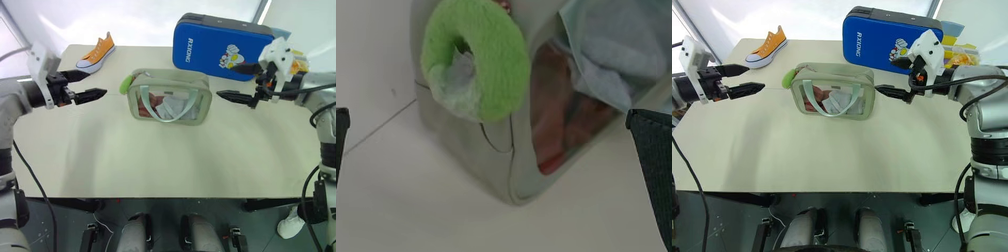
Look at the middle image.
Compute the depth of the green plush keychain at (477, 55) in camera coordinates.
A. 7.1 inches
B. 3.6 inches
A. 7.1 inches
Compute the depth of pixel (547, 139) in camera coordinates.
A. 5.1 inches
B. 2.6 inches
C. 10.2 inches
C. 10.2 inches
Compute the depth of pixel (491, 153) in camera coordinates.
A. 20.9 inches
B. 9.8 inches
B. 9.8 inches
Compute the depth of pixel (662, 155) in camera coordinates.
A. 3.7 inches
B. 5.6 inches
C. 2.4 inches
A. 3.7 inches
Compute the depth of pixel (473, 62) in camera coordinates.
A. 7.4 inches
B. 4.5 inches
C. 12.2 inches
A. 7.4 inches
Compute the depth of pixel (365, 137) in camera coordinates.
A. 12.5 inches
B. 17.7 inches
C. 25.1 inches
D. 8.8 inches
A. 12.5 inches
